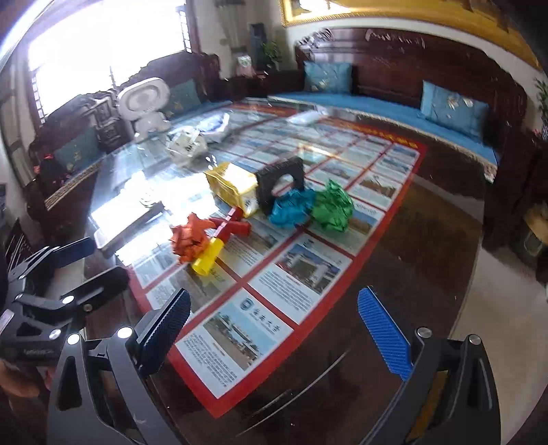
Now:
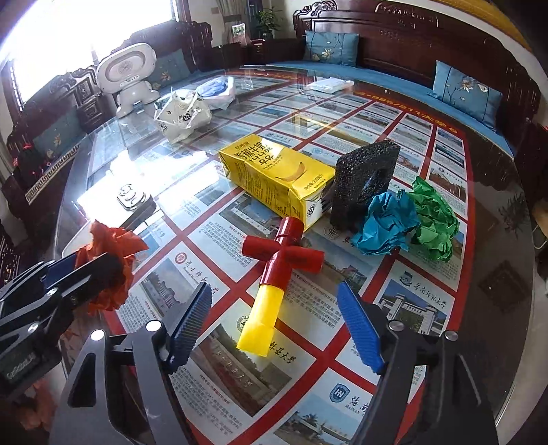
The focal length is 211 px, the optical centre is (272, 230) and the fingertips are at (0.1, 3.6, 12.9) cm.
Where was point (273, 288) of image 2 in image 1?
[217, 239]
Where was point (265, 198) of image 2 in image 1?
[226, 198]
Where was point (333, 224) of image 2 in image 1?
[264, 213]
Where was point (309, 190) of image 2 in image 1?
[245, 190]
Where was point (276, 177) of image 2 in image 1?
[229, 185]
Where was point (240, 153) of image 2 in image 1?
[216, 173]
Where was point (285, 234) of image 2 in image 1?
[230, 215]
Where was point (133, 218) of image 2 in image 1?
[149, 212]
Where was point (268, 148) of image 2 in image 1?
[233, 170]
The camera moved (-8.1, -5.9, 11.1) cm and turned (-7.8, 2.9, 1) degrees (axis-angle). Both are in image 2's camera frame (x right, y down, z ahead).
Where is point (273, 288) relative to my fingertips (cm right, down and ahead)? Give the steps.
Match in image 1: (217, 239)
Lens distortion: small
Without the rotation = (217, 239) rotated by (7.8, -2.9, -1) degrees = (205, 211)
Disparity in y = 211 - 288 = -77 px
Pixels from centre = 211 - 230 = -19 px
Depth = (focal length * move down - pixels from centre * move ahead) / disparity = (211 * (-5.9) - (-19) * 11.1) / (-77) = (-1244.9 - (-210.9)) / (-77) = -1034 / (-77) = 13.4 cm
Right of the camera = (x - centre x) * depth / focal length = (273 - 272) * 13.4 / 211 = 0.1 cm
Down from the camera = (y - centre y) * depth / focal length = (288 - 230) * 13.4 / 211 = 3.7 cm
Offset = (right, down, depth) - fingertips = (0.1, 3.7, 13.4) - (0.1, 3.6, 12.9) = (0.0, 0.1, 0.5) cm
Is that point where the fingertips would close? yes
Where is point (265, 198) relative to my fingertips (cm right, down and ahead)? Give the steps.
Match in image 1: (226, 198)
Lens distortion: small
Without the rotation = (226, 198) rotated by (7.8, -2.9, -1) degrees = (212, 168)
Disparity in x = 212 - 265 = -53 px
Pixels from centre = 212 - 272 = -60 px
Depth = (focal length * move right - pixels from centre * move ahead) / disparity = (211 * (-8.1) - (-60) * 11.1) / (-53) = (-1709.1 - (-666)) / (-53) = -1043.1 / (-53) = 19.7 cm
Right of the camera = (x - centre x) * depth / focal length = (265 - 272) * 19.7 / 211 = -0.7 cm
Down from the camera = (y - centre y) * depth / focal length = (198 - 230) * 19.7 / 211 = -3.0 cm
Offset = (right, down, depth) - fingertips = (-0.7, -3.0, 19.7) - (0.1, 3.6, 12.9) = (-0.8, -6.6, 6.8) cm
Is that point where the fingertips would close? no
